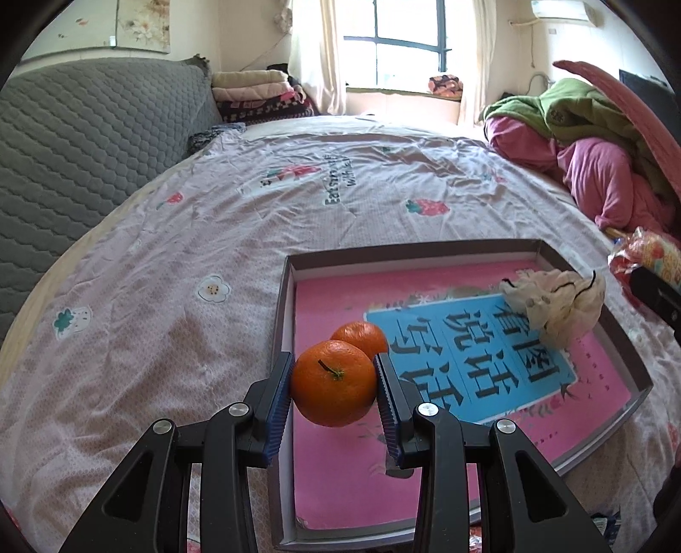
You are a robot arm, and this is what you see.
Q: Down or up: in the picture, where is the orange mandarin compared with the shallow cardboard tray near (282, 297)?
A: down
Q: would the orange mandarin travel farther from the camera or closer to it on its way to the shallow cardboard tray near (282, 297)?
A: farther
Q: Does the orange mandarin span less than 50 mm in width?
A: Yes
